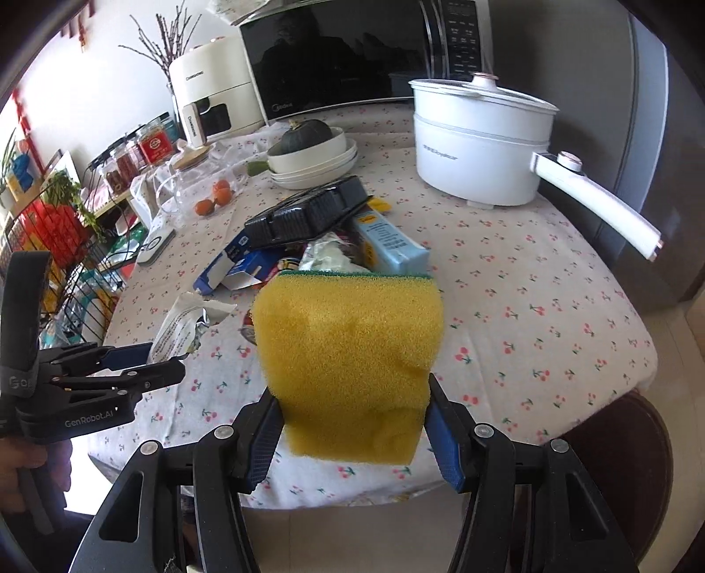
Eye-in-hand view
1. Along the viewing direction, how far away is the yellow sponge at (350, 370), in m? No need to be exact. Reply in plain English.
About 0.09 metres.
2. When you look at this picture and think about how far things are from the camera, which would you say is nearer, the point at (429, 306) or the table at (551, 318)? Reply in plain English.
The point at (429, 306) is closer.
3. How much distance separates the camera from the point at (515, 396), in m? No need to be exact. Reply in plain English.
Close to 0.18 metres.
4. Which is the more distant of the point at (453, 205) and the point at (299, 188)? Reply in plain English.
It would be the point at (299, 188).
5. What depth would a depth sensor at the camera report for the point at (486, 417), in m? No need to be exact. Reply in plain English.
It's roughly 0.18 metres from the lens.
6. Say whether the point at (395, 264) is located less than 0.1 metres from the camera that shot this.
no
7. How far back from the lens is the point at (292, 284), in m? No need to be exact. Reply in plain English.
Approximately 0.09 metres.
